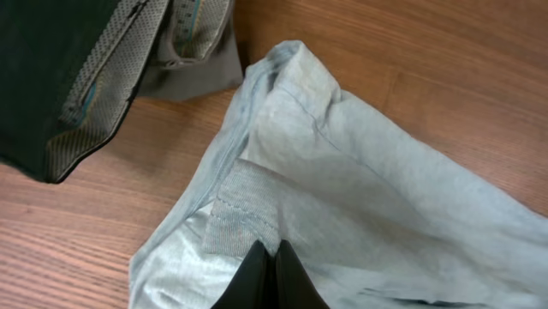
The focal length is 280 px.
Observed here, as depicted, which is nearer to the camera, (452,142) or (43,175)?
(43,175)

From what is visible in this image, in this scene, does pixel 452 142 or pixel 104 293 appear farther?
pixel 452 142

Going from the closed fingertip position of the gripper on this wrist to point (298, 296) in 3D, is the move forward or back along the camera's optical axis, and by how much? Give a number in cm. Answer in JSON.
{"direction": "back", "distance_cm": 3.6}

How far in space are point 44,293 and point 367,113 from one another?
309 mm

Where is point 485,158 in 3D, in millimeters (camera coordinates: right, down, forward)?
(205, 3, 268)

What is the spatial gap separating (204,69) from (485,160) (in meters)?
0.273

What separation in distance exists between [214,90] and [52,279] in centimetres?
20.4

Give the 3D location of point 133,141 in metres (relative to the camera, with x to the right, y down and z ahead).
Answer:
(-0.115, -0.011, 0.224)

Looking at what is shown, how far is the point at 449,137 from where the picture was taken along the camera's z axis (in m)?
0.261

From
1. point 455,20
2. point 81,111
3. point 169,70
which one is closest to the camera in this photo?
point 81,111

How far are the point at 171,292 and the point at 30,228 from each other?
12.3 cm

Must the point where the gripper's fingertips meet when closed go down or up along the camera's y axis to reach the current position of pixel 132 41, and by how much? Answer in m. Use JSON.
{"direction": "up", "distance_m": 0.094}

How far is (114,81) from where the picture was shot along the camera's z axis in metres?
0.154

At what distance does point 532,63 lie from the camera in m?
0.265

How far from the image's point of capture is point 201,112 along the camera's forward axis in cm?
22.9

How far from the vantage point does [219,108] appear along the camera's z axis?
23.1 centimetres

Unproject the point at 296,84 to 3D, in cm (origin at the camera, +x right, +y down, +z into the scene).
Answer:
(1.7, -5.6, 22.0)

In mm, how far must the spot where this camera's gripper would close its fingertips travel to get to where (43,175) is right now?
122

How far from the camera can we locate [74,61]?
13.3cm

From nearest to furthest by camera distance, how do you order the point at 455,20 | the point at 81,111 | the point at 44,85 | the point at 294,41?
the point at 44,85 → the point at 81,111 → the point at 294,41 → the point at 455,20

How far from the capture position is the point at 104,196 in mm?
225

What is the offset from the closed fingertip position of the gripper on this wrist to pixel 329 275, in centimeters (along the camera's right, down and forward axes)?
(5.0, 7.4, 15.4)

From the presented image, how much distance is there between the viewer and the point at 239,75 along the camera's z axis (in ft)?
0.676

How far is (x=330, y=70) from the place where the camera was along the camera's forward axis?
240 millimetres

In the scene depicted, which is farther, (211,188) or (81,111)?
(211,188)

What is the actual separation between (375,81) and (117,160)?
0.750ft

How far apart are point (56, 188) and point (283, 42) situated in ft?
0.711
